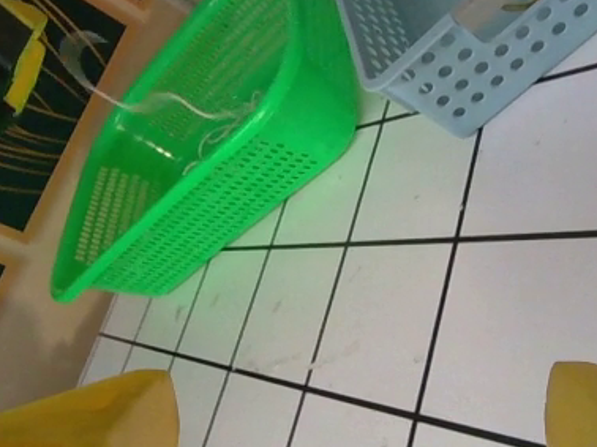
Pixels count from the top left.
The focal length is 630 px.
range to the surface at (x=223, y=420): 475 millimeters
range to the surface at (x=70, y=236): 657 millimeters
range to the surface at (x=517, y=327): 304 millimeters
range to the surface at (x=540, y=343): 291 millimeters
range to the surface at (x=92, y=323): 819 millimeters
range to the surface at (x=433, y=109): 360 millimeters
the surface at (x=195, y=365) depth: 541 millimeters
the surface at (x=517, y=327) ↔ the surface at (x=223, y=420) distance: 253 millimeters
